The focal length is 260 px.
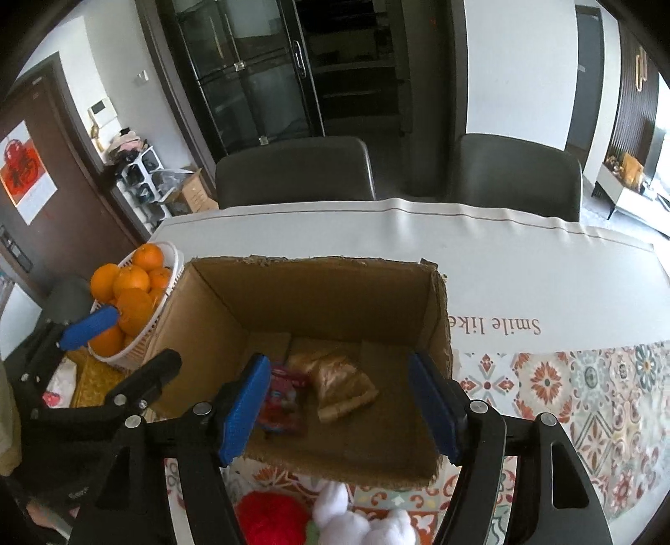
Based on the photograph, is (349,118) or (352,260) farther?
(349,118)

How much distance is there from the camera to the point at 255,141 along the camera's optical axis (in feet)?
4.30

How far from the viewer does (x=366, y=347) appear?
295mm

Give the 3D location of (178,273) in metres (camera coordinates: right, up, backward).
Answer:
(-0.253, 0.024, -0.351)

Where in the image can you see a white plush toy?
(359, 520)

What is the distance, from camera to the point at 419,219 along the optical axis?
1.410 feet

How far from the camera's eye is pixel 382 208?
46.0cm

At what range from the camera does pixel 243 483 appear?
226 mm

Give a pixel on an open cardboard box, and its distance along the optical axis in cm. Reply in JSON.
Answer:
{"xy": [318, 289], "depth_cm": 22.4}

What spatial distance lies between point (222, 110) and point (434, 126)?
1.22 meters

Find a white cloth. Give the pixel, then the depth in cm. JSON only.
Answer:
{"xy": [503, 285], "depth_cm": 32.5}

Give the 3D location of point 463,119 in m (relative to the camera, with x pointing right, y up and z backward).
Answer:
(0.574, 0.780, -0.897)

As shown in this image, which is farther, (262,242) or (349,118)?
(349,118)

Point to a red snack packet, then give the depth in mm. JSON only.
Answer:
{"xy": [282, 398], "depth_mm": 253}

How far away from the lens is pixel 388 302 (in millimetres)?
221

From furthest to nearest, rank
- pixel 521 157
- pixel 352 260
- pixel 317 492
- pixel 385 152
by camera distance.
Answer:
pixel 385 152, pixel 521 157, pixel 317 492, pixel 352 260

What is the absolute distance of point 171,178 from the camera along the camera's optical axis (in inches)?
50.13

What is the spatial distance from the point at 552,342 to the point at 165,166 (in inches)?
81.58

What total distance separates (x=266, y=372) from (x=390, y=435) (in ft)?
0.64

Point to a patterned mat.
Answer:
[586,398]

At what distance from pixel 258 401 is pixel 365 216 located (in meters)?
0.41

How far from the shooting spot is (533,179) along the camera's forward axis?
1.362ft
